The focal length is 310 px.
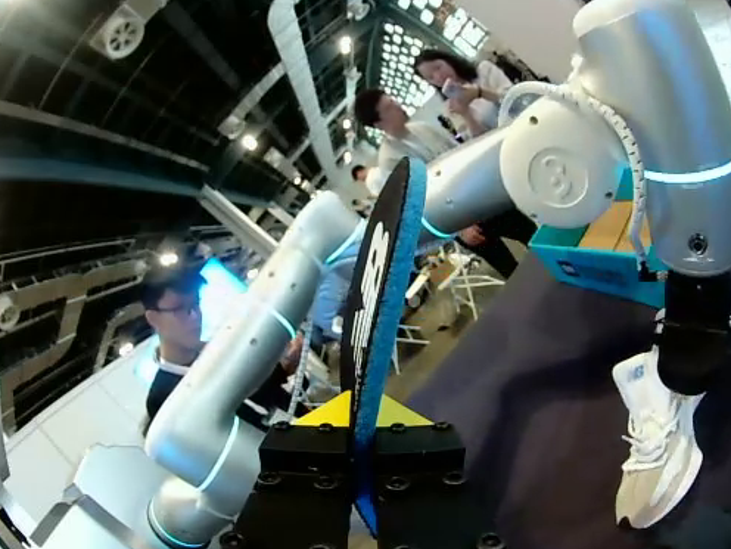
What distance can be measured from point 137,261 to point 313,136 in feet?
16.13

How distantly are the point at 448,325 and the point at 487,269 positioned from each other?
673 millimetres

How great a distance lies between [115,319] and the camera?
5211 millimetres

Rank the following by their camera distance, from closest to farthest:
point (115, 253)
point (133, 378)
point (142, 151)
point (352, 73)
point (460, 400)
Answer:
point (460, 400) < point (133, 378) < point (142, 151) < point (115, 253) < point (352, 73)

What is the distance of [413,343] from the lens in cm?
294.3

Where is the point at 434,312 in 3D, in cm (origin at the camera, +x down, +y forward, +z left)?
(39.7, 322.3, -72.6)

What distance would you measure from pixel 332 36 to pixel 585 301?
22.147 ft

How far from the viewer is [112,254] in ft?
14.54

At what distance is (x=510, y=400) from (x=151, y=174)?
18.309ft

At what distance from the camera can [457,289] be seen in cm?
277.0

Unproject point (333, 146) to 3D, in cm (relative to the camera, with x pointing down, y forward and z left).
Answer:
(-311.3, 711.6, 76.9)

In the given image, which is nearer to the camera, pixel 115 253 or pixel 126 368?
pixel 126 368

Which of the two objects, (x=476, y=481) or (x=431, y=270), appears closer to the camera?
(x=476, y=481)

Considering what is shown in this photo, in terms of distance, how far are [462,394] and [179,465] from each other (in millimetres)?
691

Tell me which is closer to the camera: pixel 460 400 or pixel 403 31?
pixel 460 400

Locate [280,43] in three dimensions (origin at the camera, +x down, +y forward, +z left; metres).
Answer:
(-3.681, 3.812, 1.341)

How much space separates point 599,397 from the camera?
0.40m

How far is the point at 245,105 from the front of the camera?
4.84 m

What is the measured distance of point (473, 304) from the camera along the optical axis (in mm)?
2526

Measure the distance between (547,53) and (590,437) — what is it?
20.870ft

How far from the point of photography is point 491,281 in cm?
253.9

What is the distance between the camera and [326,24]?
15.108 ft

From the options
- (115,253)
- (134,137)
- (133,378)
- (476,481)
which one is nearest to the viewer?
(476,481)
